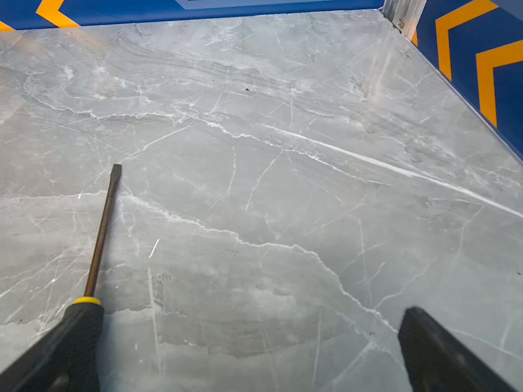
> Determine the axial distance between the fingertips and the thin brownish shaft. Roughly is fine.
Around 14 centimeters forward.
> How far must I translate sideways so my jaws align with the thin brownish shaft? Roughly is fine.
11 centimeters to the left, approximately.
